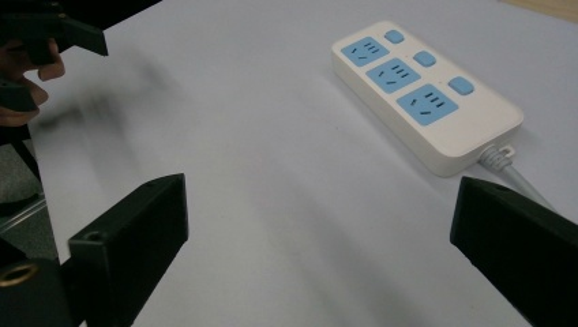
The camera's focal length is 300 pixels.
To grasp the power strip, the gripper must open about 7.7cm.
